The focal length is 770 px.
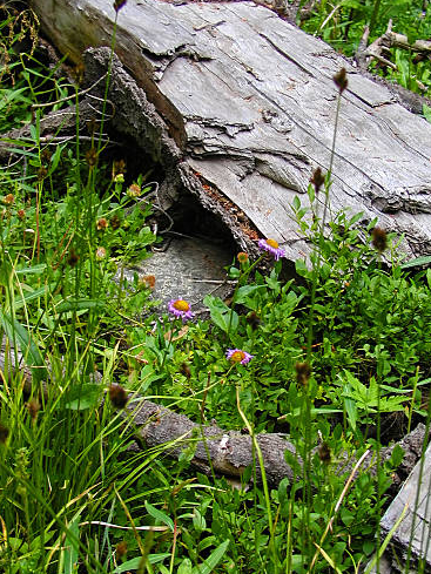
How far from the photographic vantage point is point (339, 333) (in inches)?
97.4

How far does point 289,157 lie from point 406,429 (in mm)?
1091

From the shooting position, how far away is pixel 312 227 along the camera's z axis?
2.43m

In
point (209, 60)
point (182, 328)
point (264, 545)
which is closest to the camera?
point (264, 545)

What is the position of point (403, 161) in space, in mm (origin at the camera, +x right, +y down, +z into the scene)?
(695, -465, 2850)

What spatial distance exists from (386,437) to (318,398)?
248mm

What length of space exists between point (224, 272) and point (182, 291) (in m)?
0.18

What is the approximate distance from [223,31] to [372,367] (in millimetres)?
1841

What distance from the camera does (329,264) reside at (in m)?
2.42

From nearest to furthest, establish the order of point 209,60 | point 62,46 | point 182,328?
point 182,328
point 209,60
point 62,46

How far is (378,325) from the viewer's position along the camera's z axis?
225cm

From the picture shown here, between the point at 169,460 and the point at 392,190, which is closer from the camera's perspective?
the point at 169,460

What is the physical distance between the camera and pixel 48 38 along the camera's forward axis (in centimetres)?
393

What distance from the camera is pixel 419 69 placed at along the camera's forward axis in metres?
4.17

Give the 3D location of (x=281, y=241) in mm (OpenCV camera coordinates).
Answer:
(220, -153, 2582)

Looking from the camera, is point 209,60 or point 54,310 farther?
point 209,60

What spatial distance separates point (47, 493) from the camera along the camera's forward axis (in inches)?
71.3

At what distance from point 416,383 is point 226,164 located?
1151 mm

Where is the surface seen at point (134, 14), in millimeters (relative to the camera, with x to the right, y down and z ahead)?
(-364, -1223, 3454)

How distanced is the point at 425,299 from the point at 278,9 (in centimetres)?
244

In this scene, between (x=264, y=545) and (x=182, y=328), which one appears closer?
(x=264, y=545)

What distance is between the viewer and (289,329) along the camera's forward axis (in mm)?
2340

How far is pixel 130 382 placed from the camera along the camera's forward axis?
79.9 inches
